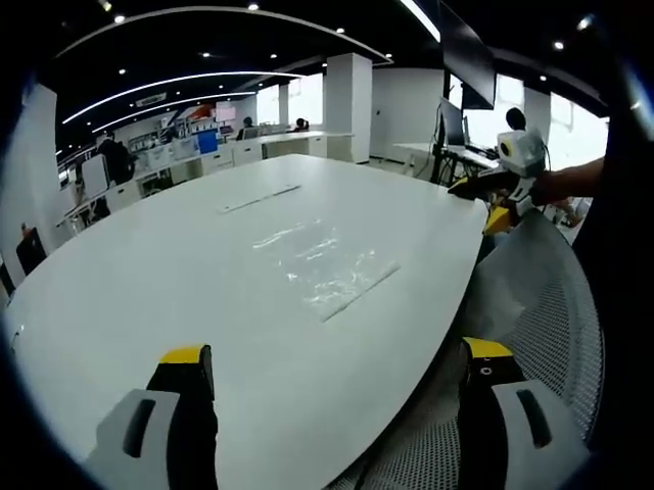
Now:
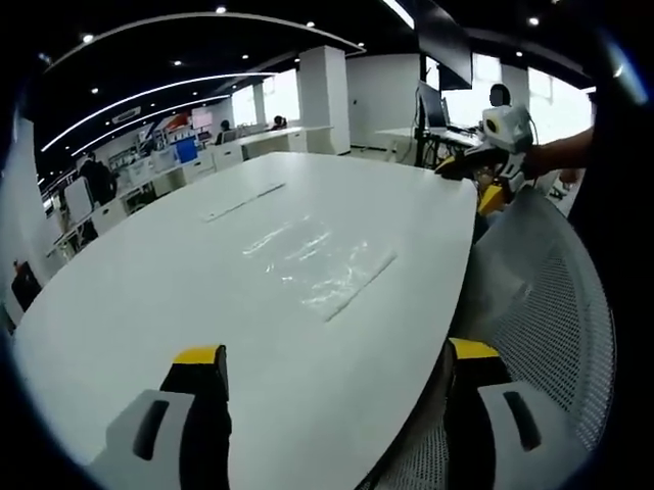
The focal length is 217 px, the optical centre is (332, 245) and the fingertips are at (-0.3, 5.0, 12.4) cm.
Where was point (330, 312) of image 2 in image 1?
[329, 312]
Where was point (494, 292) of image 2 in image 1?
[492, 314]
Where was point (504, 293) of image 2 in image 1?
[503, 317]
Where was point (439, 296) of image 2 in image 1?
[439, 309]
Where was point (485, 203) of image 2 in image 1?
[491, 223]
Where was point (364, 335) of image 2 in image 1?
[362, 337]
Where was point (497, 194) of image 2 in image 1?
[503, 215]
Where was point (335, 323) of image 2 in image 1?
[333, 323]
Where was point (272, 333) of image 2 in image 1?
[271, 327]
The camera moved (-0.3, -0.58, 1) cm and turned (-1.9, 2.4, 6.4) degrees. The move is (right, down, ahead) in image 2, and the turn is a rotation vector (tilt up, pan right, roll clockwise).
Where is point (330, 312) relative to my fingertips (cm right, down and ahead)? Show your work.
Same point in image 1: (329, 312)
Lens distortion: small
Corrected for the turn = (329, 312) rotated by (1.9, -2.4, -6.4) degrees = (327, 305)
Shift in y = 305 - 312 = -7 px, too small to triangulate
Depth: about 27.2 cm
Right of the camera: about -0.3 cm
Down from the camera: about 8.7 cm
Offset = (right, down, depth) - fingertips = (-0.3, 8.7, 27.2) - (-0.3, 5.0, 12.4) = (0.0, 3.7, 14.8) cm
Is that point where the fingertips would close? no
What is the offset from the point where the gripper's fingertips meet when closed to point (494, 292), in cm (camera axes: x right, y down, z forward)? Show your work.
Same point in image 1: (492, 314)
Lens distortion: too large to triangulate
Depth: about 22.7 cm
Right of the camera: about 21.8 cm
Down from the camera: about 6.3 cm
Offset = (right, down, depth) - fingertips = (21.8, 6.3, 22.7) - (-0.3, 5.0, 12.4) = (22.1, 1.3, 10.3) cm
Is that point where the fingertips would close? no
